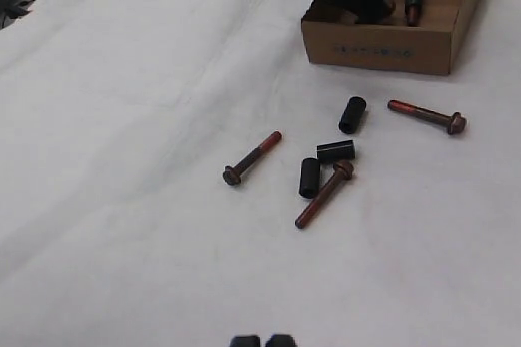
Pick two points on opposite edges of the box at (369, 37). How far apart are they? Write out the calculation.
Actual size: about 15.9 cm
Opposite edges: (303, 37), (463, 37)
Size in pixels = 463 - 303 = 160 px
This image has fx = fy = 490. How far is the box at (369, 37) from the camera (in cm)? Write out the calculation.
Distance from the camera = focal length * actual size / size in pixels = 490 * 15.9 / 160 = 48.7 cm
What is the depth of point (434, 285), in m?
0.380
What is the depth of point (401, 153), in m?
0.454
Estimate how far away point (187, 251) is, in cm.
45.7
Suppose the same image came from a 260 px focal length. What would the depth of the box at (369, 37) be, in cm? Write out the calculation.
Distance from the camera = focal length * actual size / size in pixels = 260 * 15.9 / 160 = 25.8 cm
